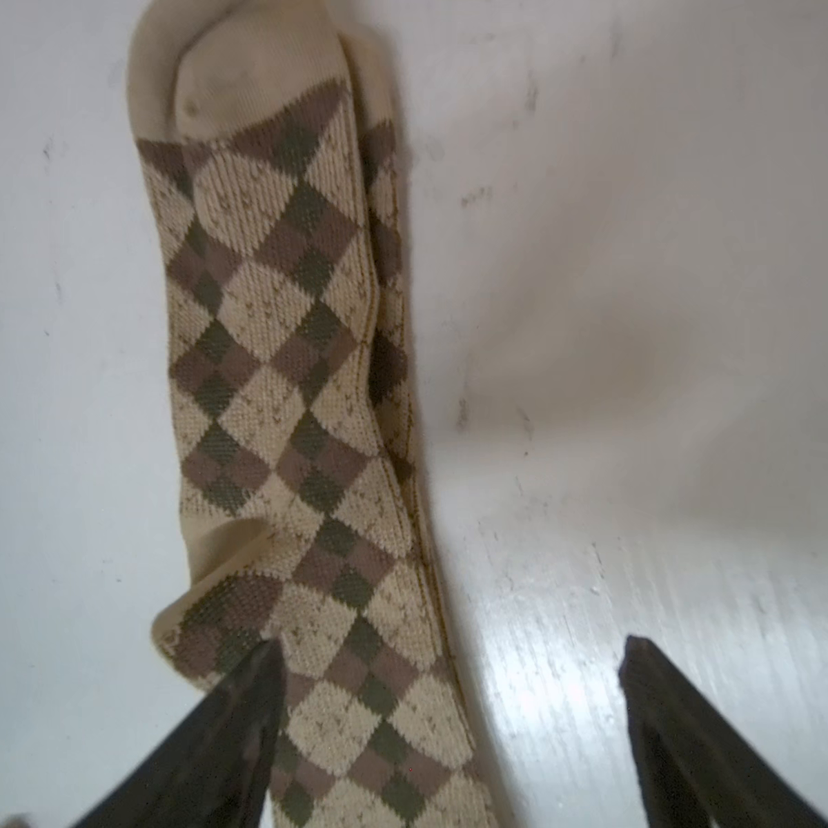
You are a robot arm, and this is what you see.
- The gripper needs to line up with the sock at [299, 533]; what side-to-side move does that take?
- left by 4.6 cm
- Along the direction of approach, how far does the sock at [299, 533] lie ahead of the tips?
- approx. 5.1 cm
